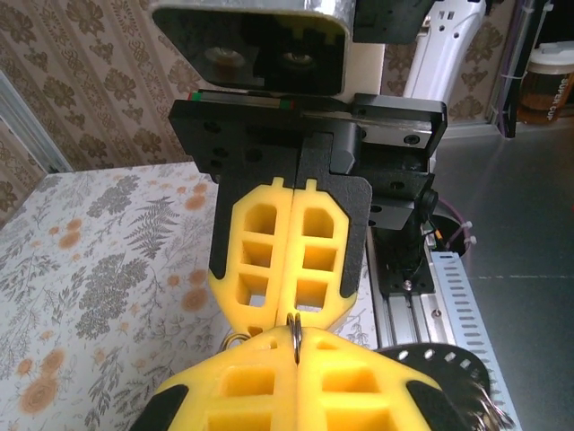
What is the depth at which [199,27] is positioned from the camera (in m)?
0.08

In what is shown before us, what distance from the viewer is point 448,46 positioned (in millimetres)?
387

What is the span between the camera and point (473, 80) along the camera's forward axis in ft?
2.21

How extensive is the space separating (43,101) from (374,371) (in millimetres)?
926

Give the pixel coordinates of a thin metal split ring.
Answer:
(295, 335)

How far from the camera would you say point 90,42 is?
25.91 inches

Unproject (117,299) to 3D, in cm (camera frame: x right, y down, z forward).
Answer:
(-26.4, 12.8, 53.2)

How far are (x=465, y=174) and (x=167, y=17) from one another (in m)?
0.64

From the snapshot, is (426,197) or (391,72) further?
(391,72)

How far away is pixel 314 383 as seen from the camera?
65mm

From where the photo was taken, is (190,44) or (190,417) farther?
(190,44)

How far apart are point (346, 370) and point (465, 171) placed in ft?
2.12

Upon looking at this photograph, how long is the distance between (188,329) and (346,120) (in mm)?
431

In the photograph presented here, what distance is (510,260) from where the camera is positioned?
0.49m

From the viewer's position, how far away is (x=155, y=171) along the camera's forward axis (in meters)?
0.76

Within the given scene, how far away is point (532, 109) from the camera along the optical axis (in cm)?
67.5

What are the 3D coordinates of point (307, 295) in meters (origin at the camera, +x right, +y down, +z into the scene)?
(0.006, 0.028, 0.122)

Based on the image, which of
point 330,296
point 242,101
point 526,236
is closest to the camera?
point 330,296
